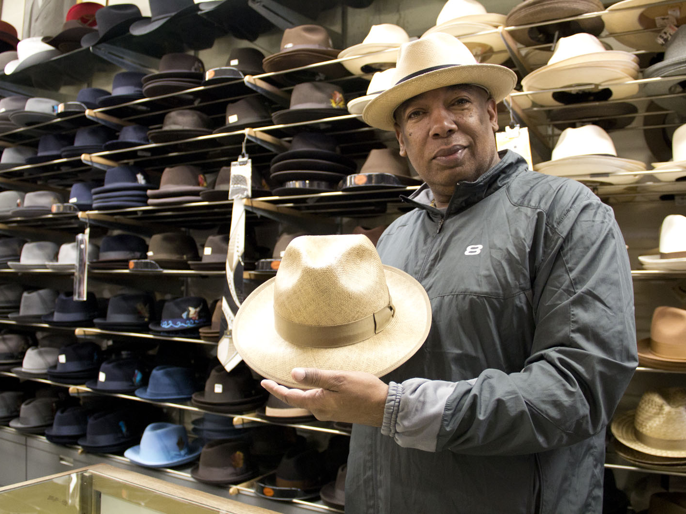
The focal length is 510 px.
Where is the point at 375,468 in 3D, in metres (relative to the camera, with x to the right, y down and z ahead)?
(0.08, 0.52, 1.24)

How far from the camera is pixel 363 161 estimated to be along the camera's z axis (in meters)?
3.16

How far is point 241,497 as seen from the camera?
107 inches

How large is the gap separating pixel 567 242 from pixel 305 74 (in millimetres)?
2204

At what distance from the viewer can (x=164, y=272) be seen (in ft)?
10.6

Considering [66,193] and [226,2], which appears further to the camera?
[66,193]

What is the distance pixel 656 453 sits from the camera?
183 centimetres

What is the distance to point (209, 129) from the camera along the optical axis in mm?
3173

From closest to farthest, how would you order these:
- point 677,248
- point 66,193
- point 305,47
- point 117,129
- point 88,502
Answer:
point 88,502 < point 677,248 < point 305,47 < point 117,129 < point 66,193

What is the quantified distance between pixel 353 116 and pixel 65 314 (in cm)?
267

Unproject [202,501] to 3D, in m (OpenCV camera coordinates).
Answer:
(-0.32, 0.55, 1.15)

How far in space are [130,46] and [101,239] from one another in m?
1.48

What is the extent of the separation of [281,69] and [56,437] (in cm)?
287

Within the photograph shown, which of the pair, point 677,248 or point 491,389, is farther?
point 677,248

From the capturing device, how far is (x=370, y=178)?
2.35 m

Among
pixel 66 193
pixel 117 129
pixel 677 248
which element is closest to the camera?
pixel 677 248

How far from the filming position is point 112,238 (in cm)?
354

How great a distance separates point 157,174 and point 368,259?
125 inches

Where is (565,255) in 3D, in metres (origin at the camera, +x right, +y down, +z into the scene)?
(0.44, 0.00, 1.01)

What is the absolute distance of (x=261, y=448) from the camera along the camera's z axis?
2962 mm

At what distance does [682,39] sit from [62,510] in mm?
2484

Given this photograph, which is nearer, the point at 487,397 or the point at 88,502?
the point at 487,397

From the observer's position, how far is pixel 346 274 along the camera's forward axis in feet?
3.46
